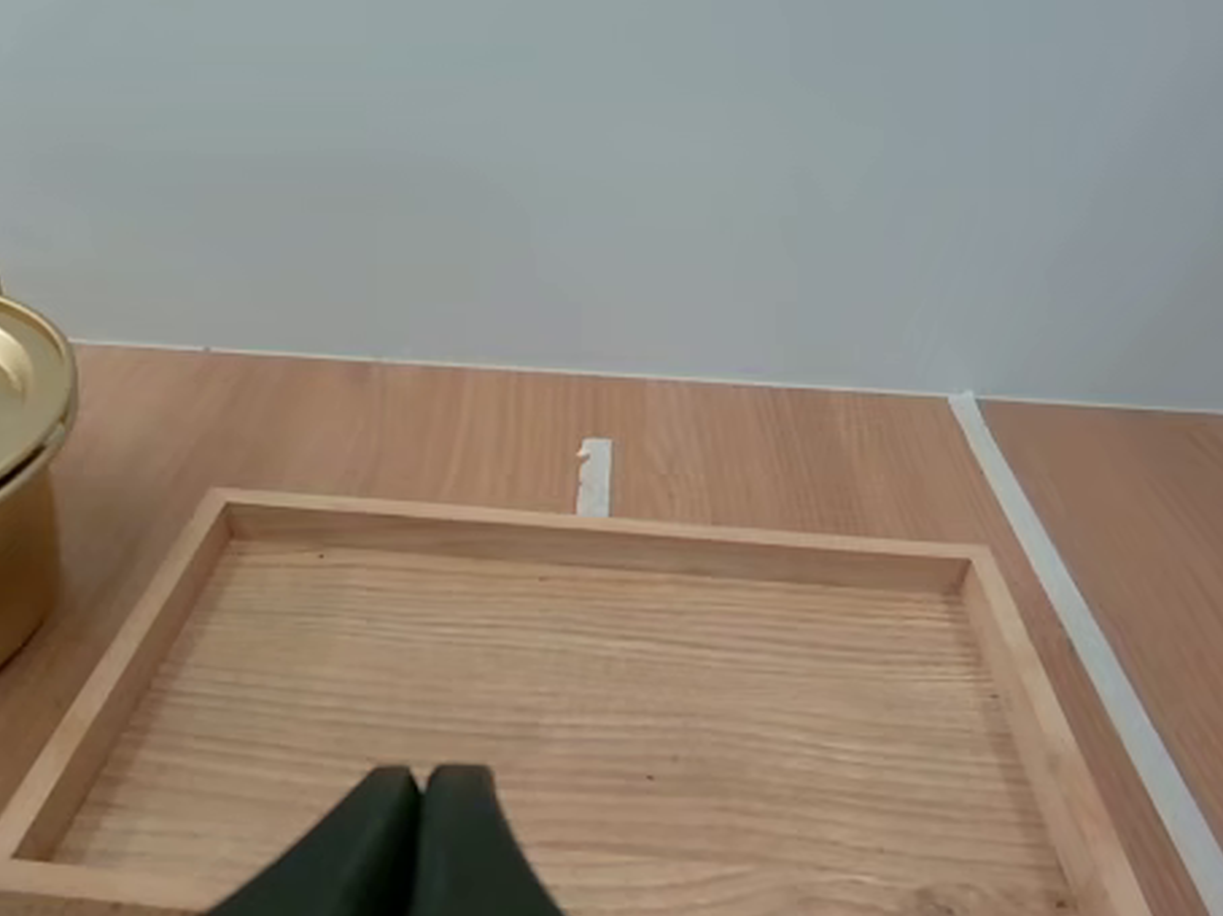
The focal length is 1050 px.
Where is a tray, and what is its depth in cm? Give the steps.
Location: (793, 774)
Endpoints: (68, 714), (1106, 812)
Span in pixels = √((1106 - 68)² + (812 - 714)²) = 1043 px
Actual span ≈ 25.9 cm
Depth = focal length × actual span / span in pixels = 1050 × 25.9 / 1043 = 26.1 cm
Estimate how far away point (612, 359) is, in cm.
48.0
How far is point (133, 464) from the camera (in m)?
0.41
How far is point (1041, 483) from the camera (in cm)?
41.8
